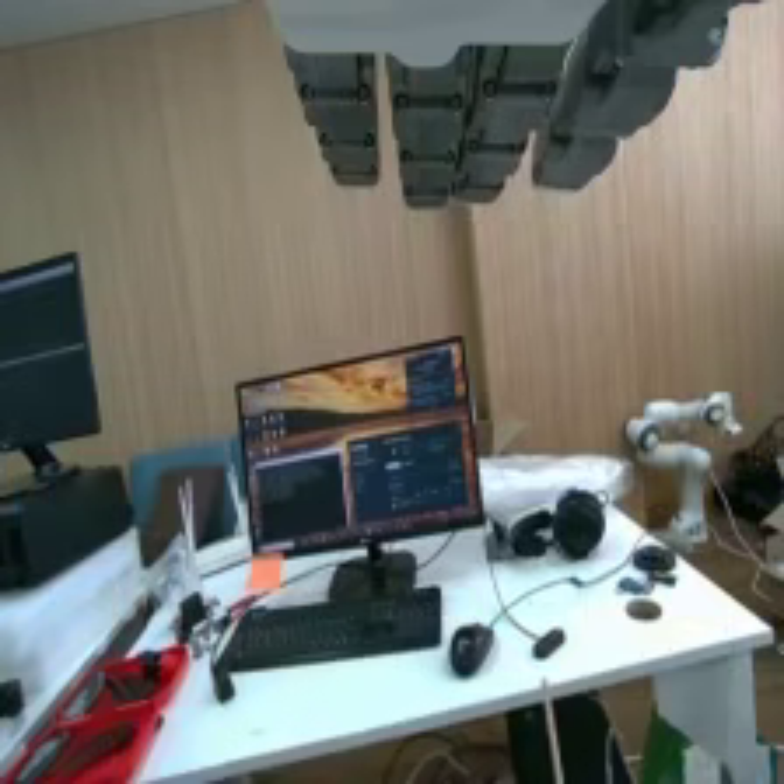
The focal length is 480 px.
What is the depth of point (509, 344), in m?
2.471
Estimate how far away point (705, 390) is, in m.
2.594
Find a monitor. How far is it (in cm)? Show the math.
Position in the image: (369, 453)
Endpoints: (249, 482), (475, 460)
Span in pixels = sqrt((475 - 249)^2 + (482 - 460)^2) = 227 px
True span ≈ 51.1 cm
Distance from the camera = focal length * true span / span in pixels = 480 * 51.1 / 227 = 108.1 cm
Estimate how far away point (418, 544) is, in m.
1.209
